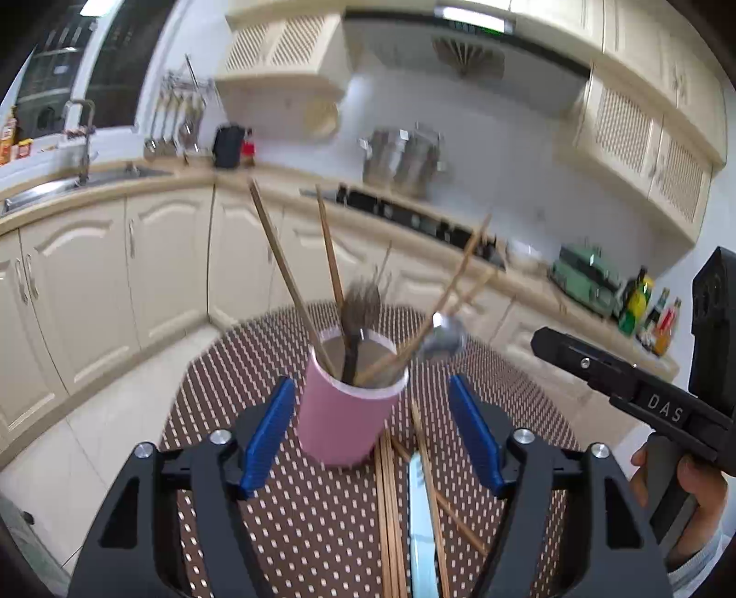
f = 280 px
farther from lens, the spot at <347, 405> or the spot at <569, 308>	The spot at <569, 308>.
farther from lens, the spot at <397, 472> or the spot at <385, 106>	The spot at <385, 106>.
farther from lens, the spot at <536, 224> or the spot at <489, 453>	The spot at <536, 224>.
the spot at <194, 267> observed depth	107.5 cm.
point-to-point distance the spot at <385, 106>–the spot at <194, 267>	118.1 cm.
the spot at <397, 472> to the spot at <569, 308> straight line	77.9 cm.
